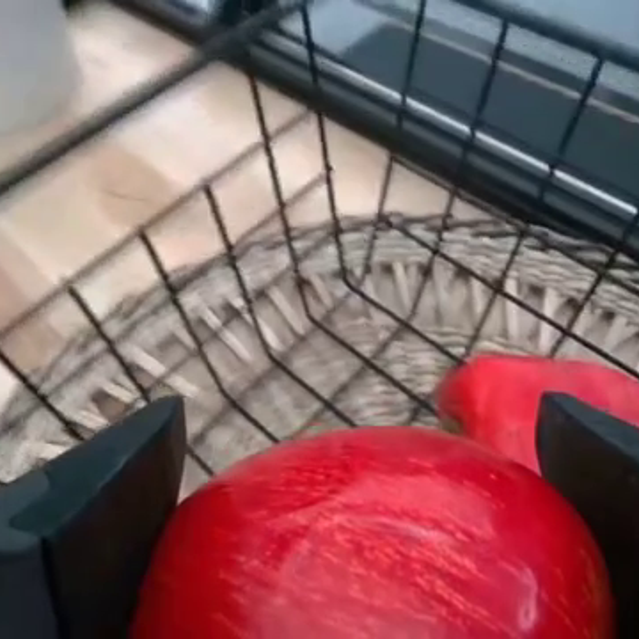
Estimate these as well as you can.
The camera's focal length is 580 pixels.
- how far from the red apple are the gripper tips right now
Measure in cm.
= 4.1
